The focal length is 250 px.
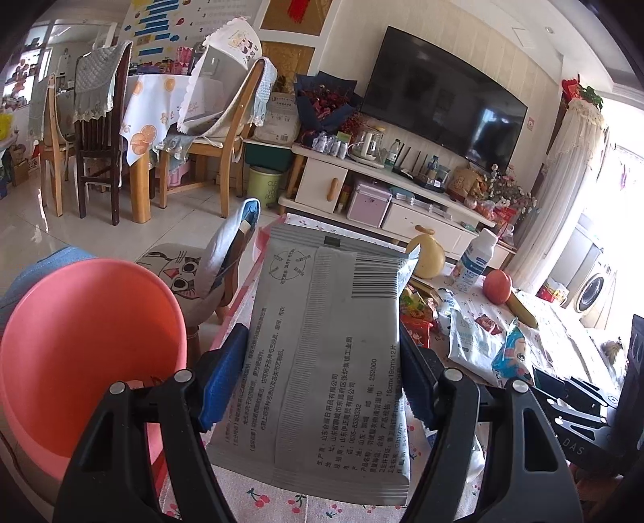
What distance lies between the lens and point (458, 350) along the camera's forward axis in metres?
0.271

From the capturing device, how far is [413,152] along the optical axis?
4.998ft

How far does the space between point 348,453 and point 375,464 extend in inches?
0.51

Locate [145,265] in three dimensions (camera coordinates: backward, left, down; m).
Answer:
(-0.517, 0.441, 0.007)

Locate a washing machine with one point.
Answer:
(595, 289)

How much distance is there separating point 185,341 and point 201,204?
144.8cm

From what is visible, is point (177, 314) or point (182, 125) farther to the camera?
point (182, 125)

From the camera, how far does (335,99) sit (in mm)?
1226

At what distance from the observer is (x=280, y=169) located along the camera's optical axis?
4.706 feet

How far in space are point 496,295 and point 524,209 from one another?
1.614 metres

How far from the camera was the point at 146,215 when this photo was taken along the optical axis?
3.527ft

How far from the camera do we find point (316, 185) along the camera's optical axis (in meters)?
1.395

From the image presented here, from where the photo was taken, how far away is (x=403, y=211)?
142.8 centimetres

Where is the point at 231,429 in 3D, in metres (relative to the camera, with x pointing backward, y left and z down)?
(-0.089, 0.040, 0.076)

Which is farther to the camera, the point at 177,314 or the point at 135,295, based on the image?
the point at 135,295

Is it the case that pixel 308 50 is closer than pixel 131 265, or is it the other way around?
pixel 131 265

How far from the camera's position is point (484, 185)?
148.8 cm

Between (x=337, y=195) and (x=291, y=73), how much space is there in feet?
2.969
